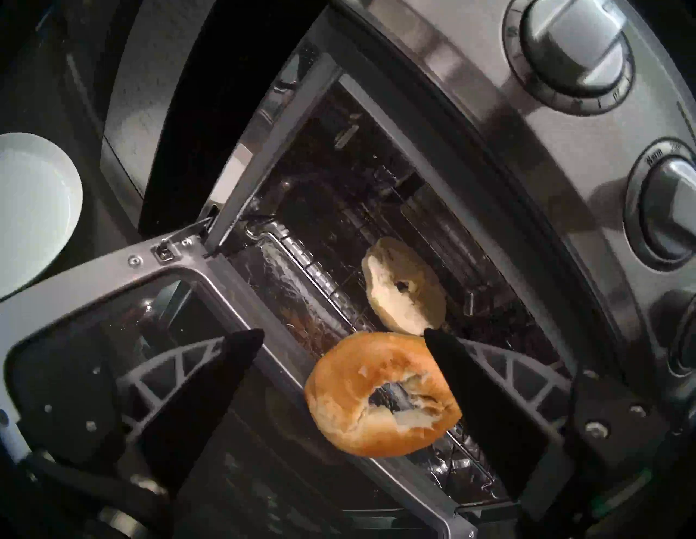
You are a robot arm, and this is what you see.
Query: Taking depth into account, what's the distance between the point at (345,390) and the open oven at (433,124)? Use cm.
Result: About 15.6 centimetres, straight-line.
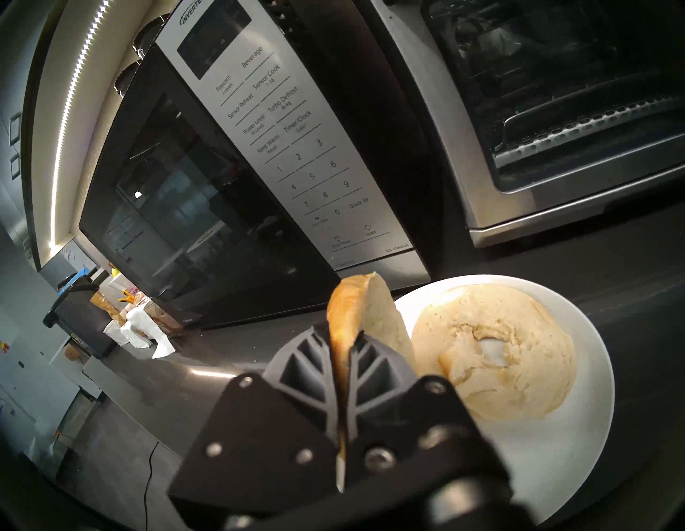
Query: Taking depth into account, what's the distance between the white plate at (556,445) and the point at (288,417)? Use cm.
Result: About 13.9 centimetres, straight-line.
